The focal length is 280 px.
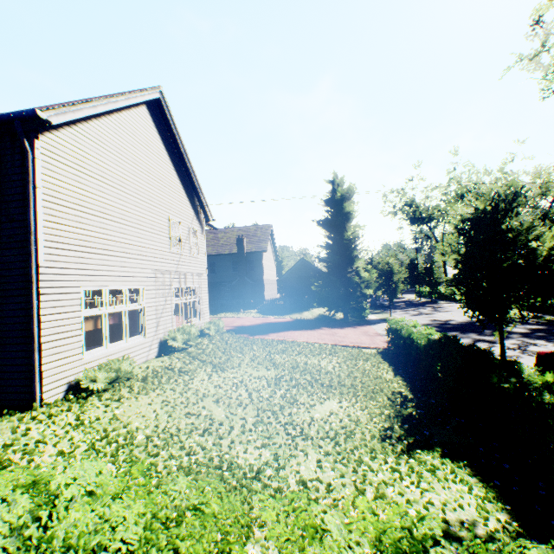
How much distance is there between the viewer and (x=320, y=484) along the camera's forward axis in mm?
4836

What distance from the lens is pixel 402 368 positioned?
11930 millimetres

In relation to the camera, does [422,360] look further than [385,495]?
Yes

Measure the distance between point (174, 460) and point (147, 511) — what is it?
10.0ft

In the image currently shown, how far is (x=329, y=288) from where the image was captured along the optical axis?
93.2 feet

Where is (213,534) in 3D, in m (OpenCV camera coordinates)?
(-0.53, 2.15, 2.32)

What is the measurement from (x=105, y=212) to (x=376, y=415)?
10.1 metres

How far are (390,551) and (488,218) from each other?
11629 mm

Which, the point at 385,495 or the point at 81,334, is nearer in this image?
the point at 385,495

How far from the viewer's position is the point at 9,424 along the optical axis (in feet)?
18.6

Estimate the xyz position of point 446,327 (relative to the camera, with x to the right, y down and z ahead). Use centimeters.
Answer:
(1321, 395, 2162)

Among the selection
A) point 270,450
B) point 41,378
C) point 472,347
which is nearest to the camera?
point 270,450

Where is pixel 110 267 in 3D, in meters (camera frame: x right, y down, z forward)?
(-5.38, -0.29, 8.95)

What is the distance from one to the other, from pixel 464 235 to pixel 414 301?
39698mm

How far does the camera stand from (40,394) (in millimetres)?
6555

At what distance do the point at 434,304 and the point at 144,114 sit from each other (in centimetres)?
4173

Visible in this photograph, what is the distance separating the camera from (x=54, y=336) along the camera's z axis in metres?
6.95

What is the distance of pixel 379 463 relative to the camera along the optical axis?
17.6 ft

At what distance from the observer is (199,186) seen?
1530 centimetres

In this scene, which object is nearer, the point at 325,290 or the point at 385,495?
the point at 385,495

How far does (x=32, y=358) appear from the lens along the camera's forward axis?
6.50 metres

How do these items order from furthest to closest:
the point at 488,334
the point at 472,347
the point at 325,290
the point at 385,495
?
the point at 325,290 > the point at 488,334 > the point at 472,347 > the point at 385,495

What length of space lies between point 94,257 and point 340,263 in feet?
71.4
